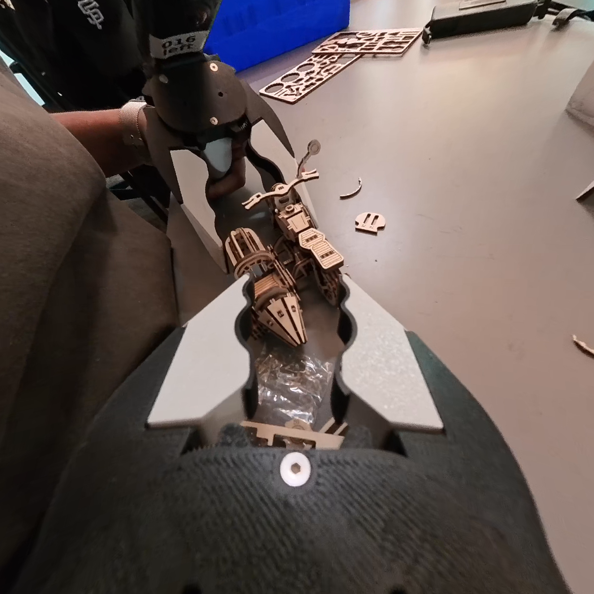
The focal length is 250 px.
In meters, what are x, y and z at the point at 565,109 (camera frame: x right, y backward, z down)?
(0.271, -0.252, -0.190)

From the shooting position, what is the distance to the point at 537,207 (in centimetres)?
20.5

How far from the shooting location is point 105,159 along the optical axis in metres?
0.275

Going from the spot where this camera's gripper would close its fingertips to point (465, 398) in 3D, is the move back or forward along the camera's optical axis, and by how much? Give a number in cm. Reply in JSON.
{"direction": "back", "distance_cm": 8.5}

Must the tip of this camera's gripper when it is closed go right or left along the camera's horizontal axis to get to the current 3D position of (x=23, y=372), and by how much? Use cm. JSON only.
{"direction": "left", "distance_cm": 13.7}

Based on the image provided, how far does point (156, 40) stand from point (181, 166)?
7.1cm

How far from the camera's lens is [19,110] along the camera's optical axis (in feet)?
0.510

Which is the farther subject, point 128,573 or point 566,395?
point 566,395

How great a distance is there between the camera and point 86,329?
0.155 m

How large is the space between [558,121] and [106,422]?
0.412m

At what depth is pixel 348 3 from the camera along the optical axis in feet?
1.490

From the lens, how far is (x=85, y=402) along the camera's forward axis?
0.470 ft

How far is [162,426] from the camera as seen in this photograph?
0.201 feet

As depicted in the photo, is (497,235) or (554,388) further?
(497,235)

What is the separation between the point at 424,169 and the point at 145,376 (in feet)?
0.967

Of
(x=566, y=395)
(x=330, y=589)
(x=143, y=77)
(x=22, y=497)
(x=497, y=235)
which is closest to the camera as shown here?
(x=330, y=589)

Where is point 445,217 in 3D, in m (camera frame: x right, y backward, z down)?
(0.131, -0.219, -0.070)

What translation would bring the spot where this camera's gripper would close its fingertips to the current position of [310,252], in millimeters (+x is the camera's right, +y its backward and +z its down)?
(10, -32, -18)

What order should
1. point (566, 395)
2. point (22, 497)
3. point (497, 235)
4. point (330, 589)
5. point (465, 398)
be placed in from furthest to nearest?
point (497, 235), point (566, 395), point (22, 497), point (465, 398), point (330, 589)

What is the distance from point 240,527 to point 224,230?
265mm

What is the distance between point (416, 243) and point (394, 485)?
0.664 ft

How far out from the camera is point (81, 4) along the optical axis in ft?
1.610

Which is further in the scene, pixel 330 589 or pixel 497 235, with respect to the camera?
pixel 497 235

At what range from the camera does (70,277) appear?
0.158m

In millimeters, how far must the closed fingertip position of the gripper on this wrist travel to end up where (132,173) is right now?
975

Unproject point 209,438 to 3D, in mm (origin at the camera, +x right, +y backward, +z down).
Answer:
(-23, -65, 37)

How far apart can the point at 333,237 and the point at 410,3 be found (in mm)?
587
